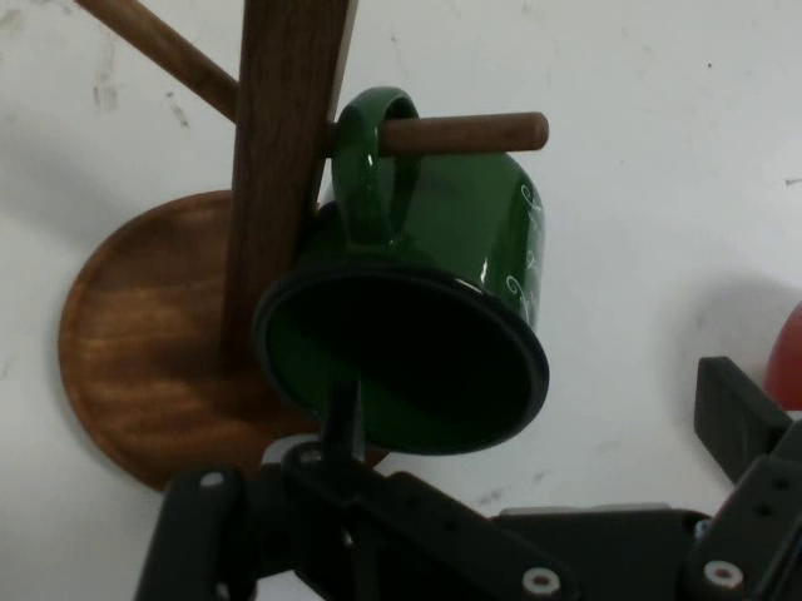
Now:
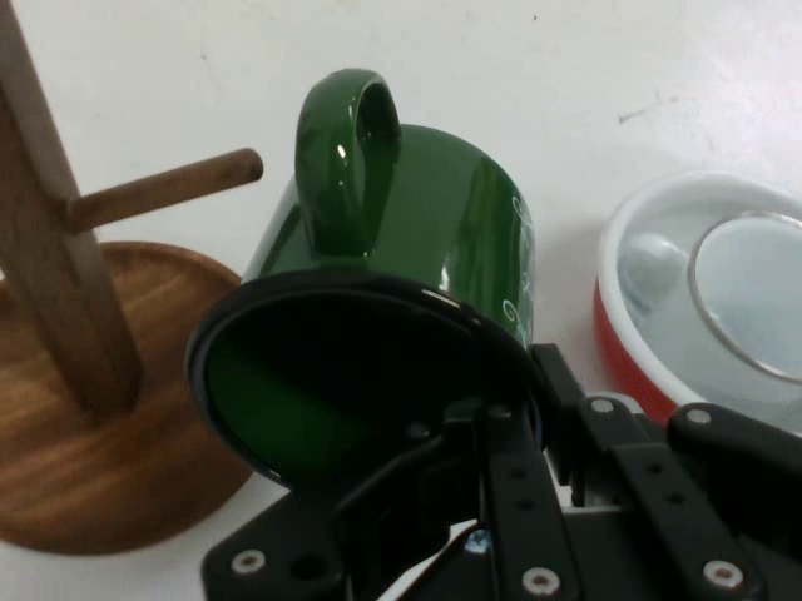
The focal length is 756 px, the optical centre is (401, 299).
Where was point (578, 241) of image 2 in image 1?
[737, 295]
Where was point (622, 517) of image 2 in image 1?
on the gripper
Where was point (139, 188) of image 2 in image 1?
[422, 130]
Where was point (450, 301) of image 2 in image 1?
moved
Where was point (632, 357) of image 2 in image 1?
out of view
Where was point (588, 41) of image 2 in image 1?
[757, 101]
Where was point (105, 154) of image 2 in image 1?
hidden
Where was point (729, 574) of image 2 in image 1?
on the gripper
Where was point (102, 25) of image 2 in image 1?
out of view
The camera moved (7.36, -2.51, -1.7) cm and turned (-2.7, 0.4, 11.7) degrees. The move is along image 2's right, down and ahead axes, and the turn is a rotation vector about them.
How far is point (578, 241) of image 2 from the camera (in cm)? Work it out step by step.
In image 1: (737, 295)
Lens distortion: small
Without the rotation = (737, 295) rotated by (2.7, -0.4, -11.7) degrees = (720, 192)
Shift in x = 720 - 578 = 142 px
Pixels from centre = 720 - 401 = 319 px
Depth = (focal length * move right - pixels from centre * move ahead) / shift = (756 * 7.36 - 319 * (-1.7)) / 142 = (5564.16 - (-542.3)) / 142 = 6106.46 / 142 = 43.0 cm
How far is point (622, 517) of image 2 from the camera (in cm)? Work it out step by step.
In image 1: it moves with the camera, so can't triangulate
Depth by eye: about 11.6 cm
